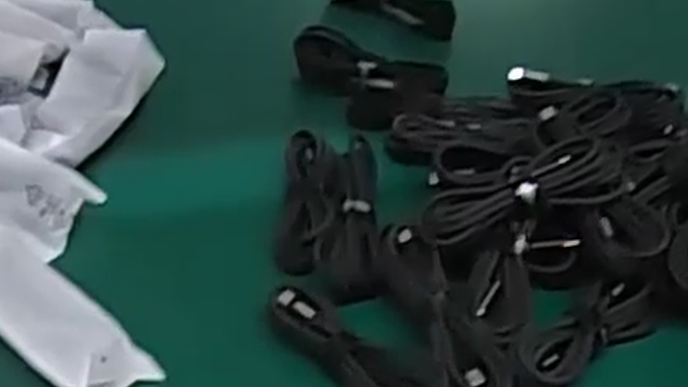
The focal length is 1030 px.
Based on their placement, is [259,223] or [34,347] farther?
[259,223]

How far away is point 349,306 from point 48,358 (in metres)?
0.159

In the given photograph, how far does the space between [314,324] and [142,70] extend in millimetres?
245

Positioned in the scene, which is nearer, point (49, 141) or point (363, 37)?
point (49, 141)

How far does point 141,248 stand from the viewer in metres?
0.585

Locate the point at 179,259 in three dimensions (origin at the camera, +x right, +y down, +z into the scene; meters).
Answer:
(-0.093, 0.037, 0.582)

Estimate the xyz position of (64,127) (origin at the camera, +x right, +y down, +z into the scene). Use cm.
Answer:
(-16.6, -3.9, 61.0)

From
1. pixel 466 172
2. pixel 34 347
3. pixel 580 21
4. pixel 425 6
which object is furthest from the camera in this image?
pixel 580 21

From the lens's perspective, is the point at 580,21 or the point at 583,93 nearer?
the point at 583,93

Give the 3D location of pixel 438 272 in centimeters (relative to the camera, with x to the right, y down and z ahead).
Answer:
(4.9, 4.1, 54.0)

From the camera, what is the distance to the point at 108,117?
25.08 inches

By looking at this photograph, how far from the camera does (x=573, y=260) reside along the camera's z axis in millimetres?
566

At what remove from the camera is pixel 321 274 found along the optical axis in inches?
21.64

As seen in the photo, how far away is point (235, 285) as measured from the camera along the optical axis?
57.0cm

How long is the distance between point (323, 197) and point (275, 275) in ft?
0.176

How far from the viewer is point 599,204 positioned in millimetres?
559

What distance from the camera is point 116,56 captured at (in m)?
0.672

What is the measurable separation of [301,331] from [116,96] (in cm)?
22.1

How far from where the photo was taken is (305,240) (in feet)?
1.823

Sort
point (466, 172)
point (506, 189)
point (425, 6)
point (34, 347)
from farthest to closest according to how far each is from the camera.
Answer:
point (425, 6) > point (466, 172) > point (506, 189) > point (34, 347)

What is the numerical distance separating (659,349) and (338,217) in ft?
0.606

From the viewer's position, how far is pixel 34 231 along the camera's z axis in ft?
1.871

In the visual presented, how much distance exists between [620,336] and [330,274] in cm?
15.7
